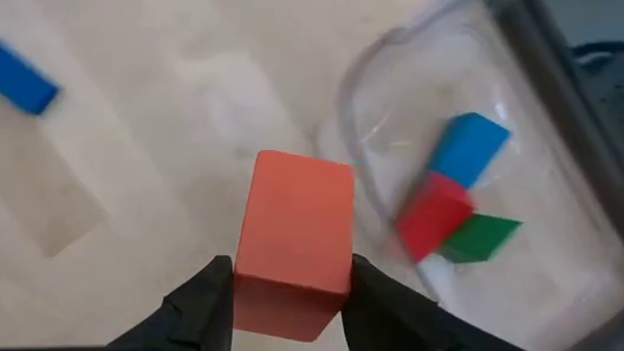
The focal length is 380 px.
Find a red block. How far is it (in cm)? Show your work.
Position in the image: (293, 244)
Opposite edges: (241, 237), (351, 257)
Apparent size = sqrt((351 - 241)^2 + (257 - 237)^2) = 112 px
Real size: about 2.8 cm
Depth = focal length * real size / apparent size = 380 * 2.8 / 112 = 9.5 cm
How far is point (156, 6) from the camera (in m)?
0.248
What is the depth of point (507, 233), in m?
0.220
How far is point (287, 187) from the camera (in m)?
0.102
